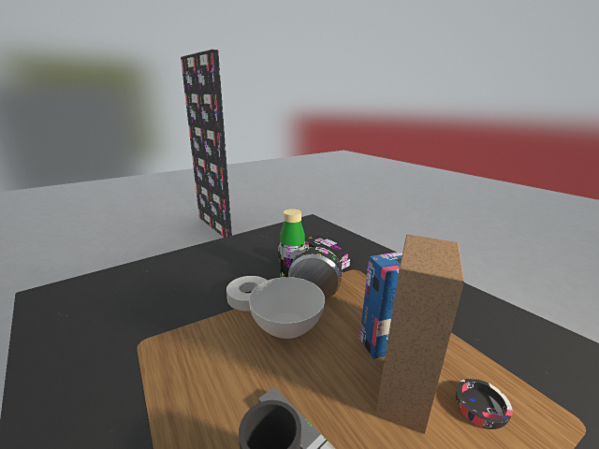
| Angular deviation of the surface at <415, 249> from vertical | 90° |
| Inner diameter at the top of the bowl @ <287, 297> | 0.103 m |
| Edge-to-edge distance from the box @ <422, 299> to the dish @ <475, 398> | 0.029 m |
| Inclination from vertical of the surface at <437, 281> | 1° |
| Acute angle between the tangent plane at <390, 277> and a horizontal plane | 90° |
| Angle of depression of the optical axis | 23° |
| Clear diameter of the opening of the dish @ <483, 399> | 0.044 m |
